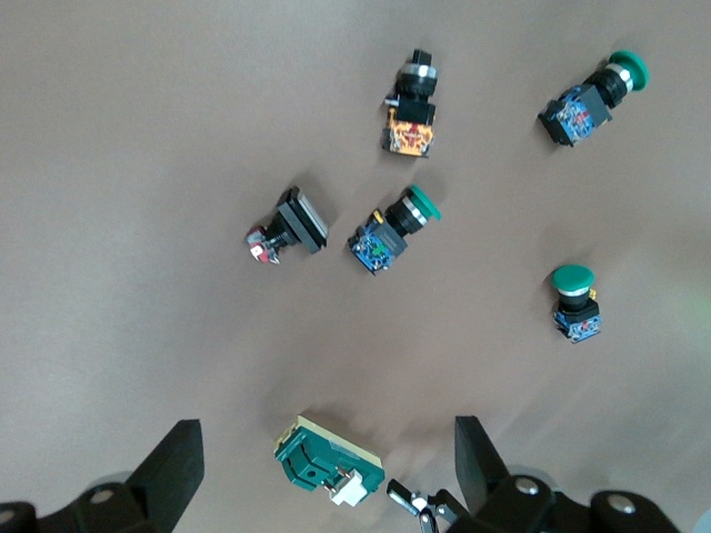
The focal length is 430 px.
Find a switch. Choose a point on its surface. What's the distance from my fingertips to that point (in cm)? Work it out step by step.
Where the fingertips would meet: at (329, 424), depth: about 16.4 cm
Switch: at (330, 463), depth: about 42.5 cm
Ahead = object depth - fingertip depth = 42.5 - 16.4 = 26.1 cm
Right of the fingertips: about -1.7 cm
Down from the fingertips: about 13.4 cm
Distance = sqrt(ahead^2 + right^2 + down^2) = sqrt(26.1^2 + (-1.7)^2 + 13.4^2) = 29.4 cm
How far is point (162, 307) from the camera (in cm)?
37.7
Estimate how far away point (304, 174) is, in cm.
35.5
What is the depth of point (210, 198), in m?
0.349
